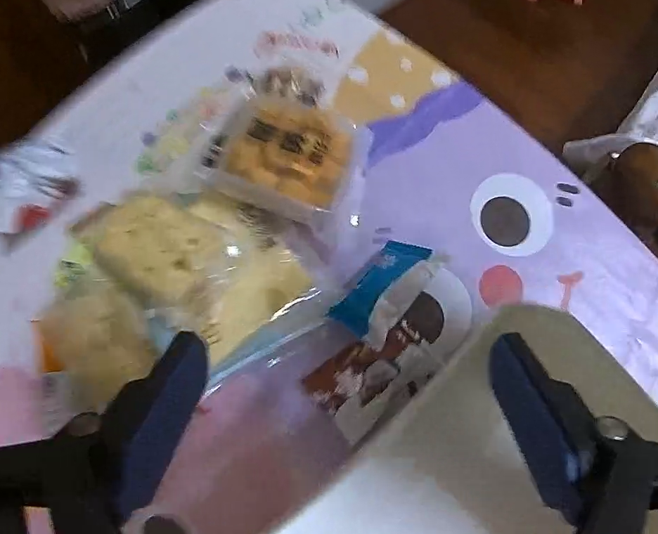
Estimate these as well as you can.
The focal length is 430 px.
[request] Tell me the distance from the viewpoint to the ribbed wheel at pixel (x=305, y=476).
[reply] I don't see the ribbed wheel anywhere in the frame.
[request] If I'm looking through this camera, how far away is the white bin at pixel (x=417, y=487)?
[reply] The white bin at pixel (x=417, y=487) sits about 25.9 centimeters away.
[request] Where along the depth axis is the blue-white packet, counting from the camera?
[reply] 26.8 centimeters, roughly.
